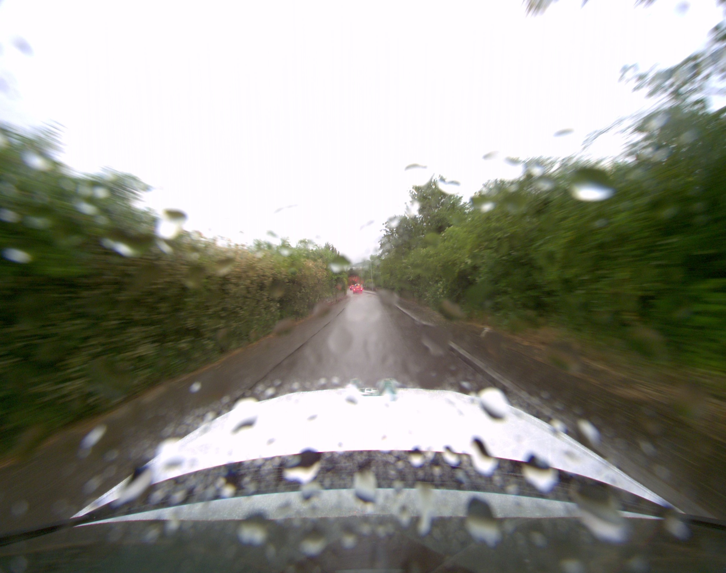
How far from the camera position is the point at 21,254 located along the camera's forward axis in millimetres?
2341

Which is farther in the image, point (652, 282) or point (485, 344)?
point (485, 344)

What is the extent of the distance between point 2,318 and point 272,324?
6740 mm

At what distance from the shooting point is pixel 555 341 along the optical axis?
478 centimetres

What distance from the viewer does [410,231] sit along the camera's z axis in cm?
2316

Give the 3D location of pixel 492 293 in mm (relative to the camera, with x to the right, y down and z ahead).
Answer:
(3511, 251, 7646)

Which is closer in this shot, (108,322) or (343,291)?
(108,322)

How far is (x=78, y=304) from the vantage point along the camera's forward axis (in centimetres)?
295

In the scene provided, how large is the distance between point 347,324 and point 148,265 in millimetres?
8705

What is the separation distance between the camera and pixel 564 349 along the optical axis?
4953 millimetres

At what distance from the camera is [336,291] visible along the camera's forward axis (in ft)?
87.8

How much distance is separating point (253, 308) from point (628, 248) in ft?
25.6

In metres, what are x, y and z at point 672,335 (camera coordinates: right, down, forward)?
(3.70, 0.61, 3.31)

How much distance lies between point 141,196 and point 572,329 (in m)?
7.03

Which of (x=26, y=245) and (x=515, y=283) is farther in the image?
(x=515, y=283)

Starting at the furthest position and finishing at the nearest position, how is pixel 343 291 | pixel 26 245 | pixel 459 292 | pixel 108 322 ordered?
pixel 343 291
pixel 459 292
pixel 108 322
pixel 26 245

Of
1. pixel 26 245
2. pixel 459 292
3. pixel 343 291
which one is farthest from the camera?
pixel 343 291

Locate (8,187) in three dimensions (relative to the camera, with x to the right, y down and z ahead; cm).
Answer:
(-262, -70, 198)

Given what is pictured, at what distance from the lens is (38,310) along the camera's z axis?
8.76ft

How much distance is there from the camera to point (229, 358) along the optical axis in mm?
6180

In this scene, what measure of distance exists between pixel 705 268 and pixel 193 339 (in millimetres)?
7633

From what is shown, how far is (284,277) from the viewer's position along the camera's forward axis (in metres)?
9.65

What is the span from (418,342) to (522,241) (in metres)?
3.62
